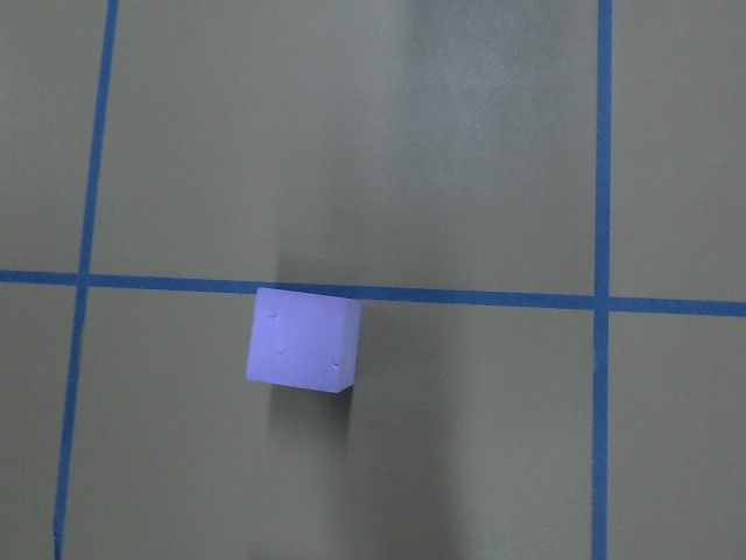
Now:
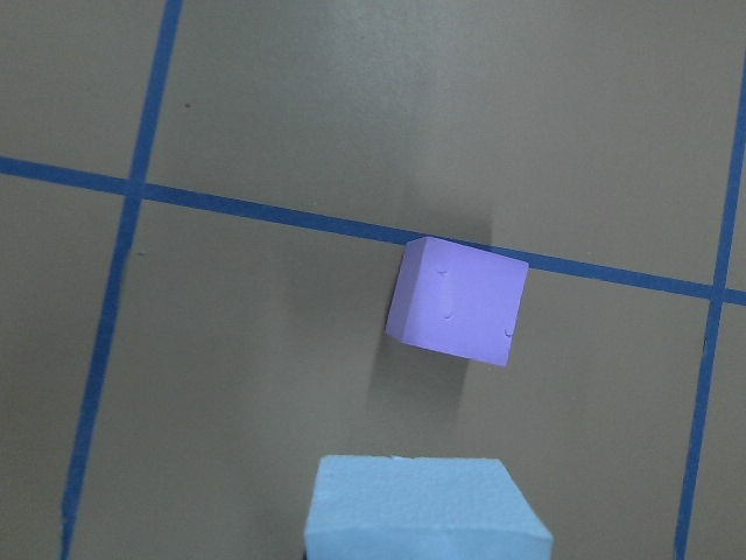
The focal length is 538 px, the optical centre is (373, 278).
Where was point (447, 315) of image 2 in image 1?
[281, 352]
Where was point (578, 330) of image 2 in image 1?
[454, 354]
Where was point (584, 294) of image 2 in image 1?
[456, 320]
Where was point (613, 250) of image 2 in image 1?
[480, 275]
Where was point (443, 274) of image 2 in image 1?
[275, 318]
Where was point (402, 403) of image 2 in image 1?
[296, 432]
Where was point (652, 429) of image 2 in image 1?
[545, 446]
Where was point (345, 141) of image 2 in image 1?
[231, 218]
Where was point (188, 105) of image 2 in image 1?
[115, 212]
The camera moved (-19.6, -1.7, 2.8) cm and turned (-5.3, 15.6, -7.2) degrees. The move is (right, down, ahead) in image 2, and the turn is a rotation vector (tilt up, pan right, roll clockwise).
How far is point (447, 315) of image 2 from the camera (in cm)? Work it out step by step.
Same point in image 1: (281, 352)
Lens distortion: small
Corrected for the turn = (281, 352) rotated by (5.3, -15.6, 7.2) degrees = (114, 283)
Parallax in x = 114 - 447 = -333 px
Pixels from centre = 114 - 373 = -259 px
Depth = (focal length * move right - pixels from centre * move ahead) / parallax = (538 * (-19.6) - (-259) * 2.8) / (-333) = (-10544.8 - (-725.2)) / (-333) = -9819.6 / (-333) = 29.5 cm
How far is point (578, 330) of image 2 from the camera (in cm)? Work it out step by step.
Same point in image 1: (454, 354)
Lens distortion: small
Corrected for the turn = (454, 354) rotated by (5.3, -15.6, 7.2) degrees = (300, 304)
Parallax in x = 300 - 578 = -278 px
Pixels from centre = 300 - 373 = -73 px
Depth = (focal length * move right - pixels from centre * move ahead) / parallax = (538 * (-19.6) - (-73) * 2.8) / (-278) = (-10544.8 - (-204.4)) / (-278) = -10340.4 / (-278) = 37.2 cm
